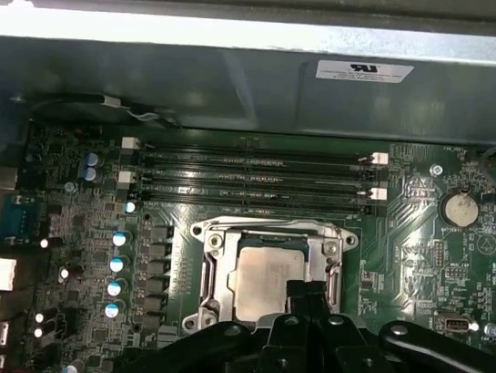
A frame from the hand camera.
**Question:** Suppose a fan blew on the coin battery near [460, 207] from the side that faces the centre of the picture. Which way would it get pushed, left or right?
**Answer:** right

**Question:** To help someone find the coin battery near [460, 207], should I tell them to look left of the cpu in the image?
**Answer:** no

